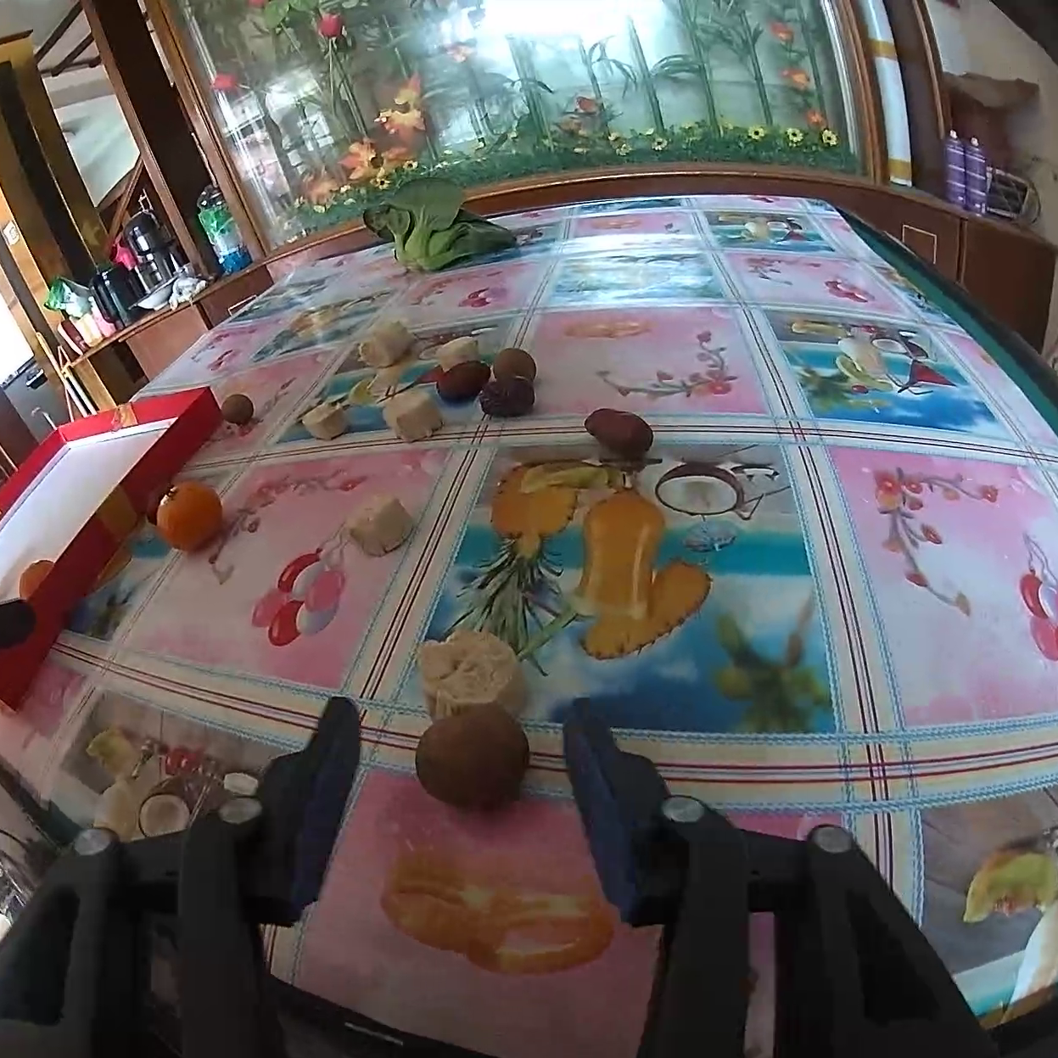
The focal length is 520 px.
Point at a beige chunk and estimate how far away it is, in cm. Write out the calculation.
Position in the image: (380, 526)
Endpoints: (355, 542), (405, 507)
Size in pixels = sqrt((405 - 355)^2 + (542 - 507)^2) = 61 px
Physical size: about 2.3 cm
Distance = focal length * physical size / size in pixels = 520 * 2.3 / 61 = 19.6 cm
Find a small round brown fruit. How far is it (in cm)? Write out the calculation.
Position in the image: (474, 752)
Endpoints: (416, 767), (528, 751)
Size in pixels = sqrt((528 - 416)^2 + (767 - 751)^2) = 113 px
Physical size: about 2.6 cm
Distance = focal length * physical size / size in pixels = 520 * 2.6 / 113 = 12.0 cm
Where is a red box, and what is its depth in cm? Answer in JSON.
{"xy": [97, 518], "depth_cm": 25.5}
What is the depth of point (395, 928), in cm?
10.4
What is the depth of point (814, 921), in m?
0.049
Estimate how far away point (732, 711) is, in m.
0.120
